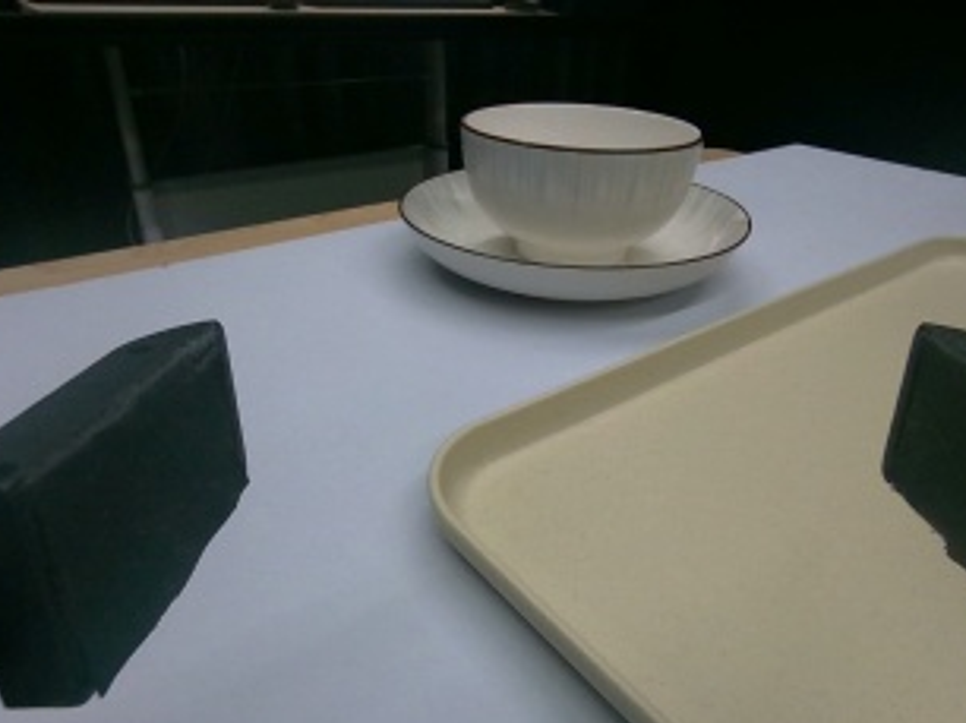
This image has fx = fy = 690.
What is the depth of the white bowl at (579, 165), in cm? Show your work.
Actual span ≈ 9.9 cm
Edge pixels: (471, 181), (689, 181)
Apparent span = 689 - 471 = 218 px
Depth = focal length × actual span / apparent span = 690 × 9.9 / 218 = 31.3 cm
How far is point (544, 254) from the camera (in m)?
0.353
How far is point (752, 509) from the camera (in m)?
0.196
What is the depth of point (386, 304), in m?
0.317
